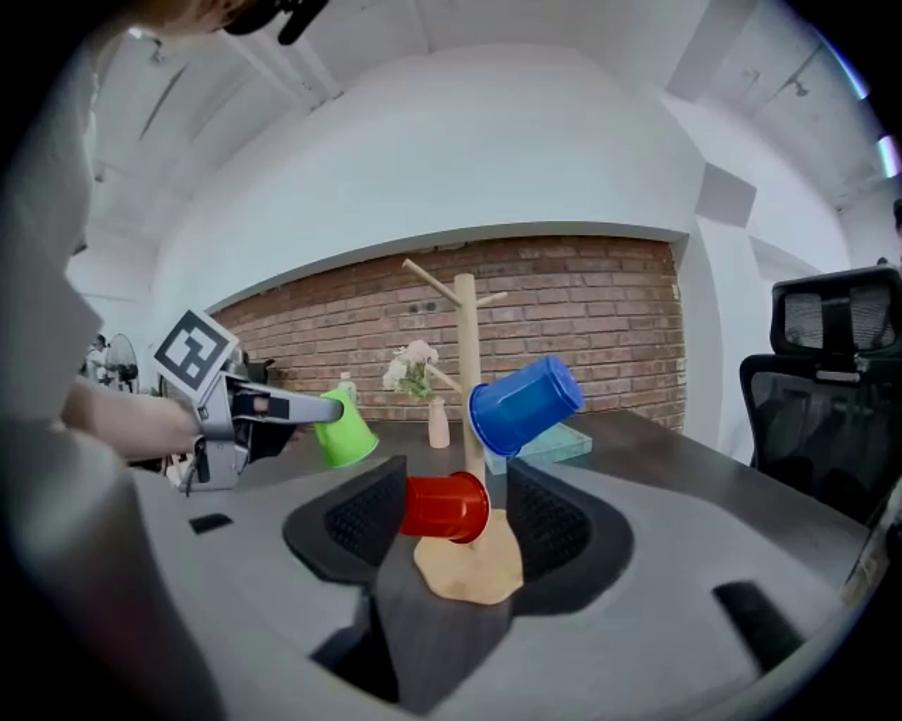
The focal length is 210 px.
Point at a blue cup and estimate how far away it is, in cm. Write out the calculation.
Pixel: (512, 409)
Edges: (505, 377), (543, 430)
Size in pixels = sqrt((543 - 505)**2 + (430 - 377)**2) = 65 px
Physical size ~ 5.1 cm
Distance = focal length * physical size / size in pixels = 210 * 5.1 / 65 = 16.5 cm
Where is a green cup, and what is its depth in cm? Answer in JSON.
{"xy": [346, 440], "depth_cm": 20.7}
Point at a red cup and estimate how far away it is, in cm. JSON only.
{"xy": [448, 507], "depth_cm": 15.3}
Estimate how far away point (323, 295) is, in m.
0.895
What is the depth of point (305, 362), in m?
0.916
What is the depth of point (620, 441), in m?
0.448
